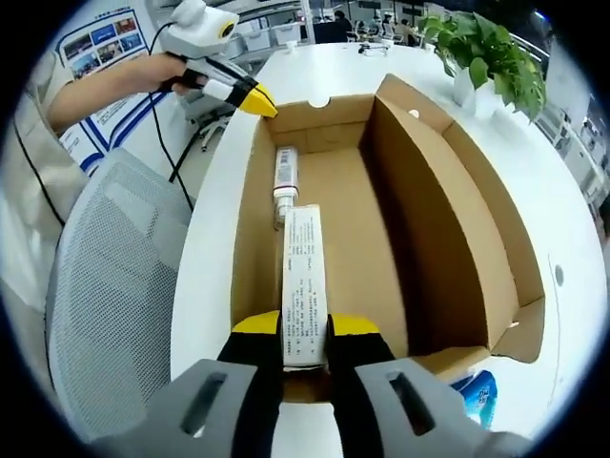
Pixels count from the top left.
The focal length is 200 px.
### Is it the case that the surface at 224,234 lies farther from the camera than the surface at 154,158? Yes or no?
No.

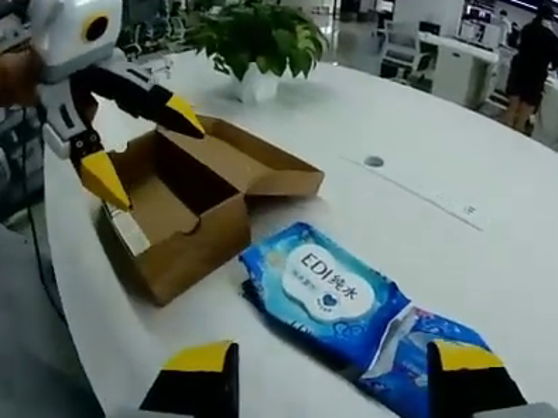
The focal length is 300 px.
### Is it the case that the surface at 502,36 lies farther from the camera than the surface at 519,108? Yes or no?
Yes.

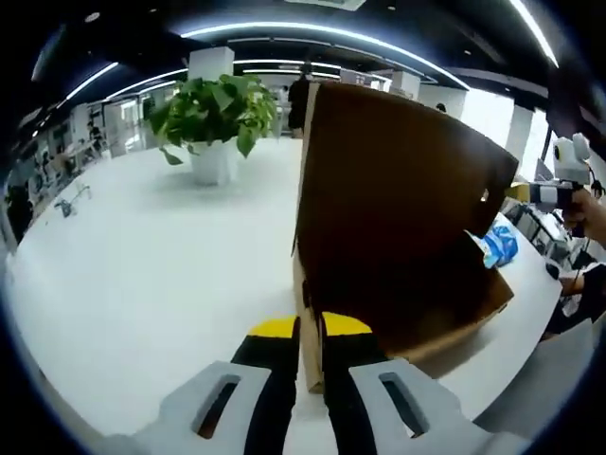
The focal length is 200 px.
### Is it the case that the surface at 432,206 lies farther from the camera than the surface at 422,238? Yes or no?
No.

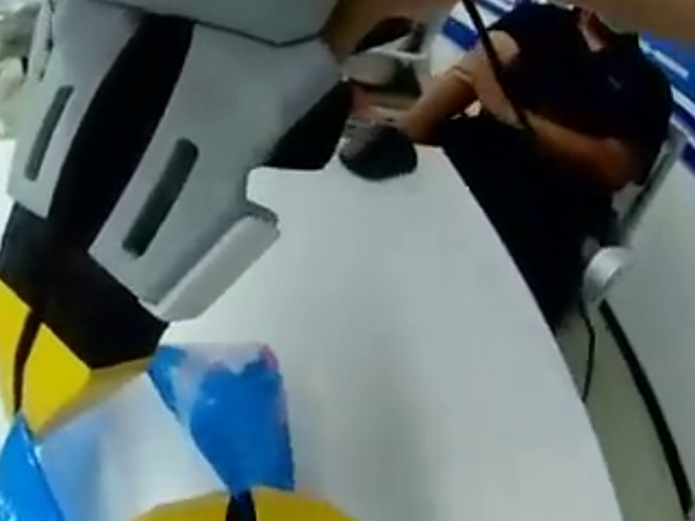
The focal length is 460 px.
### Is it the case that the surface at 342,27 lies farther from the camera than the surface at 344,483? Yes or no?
No.

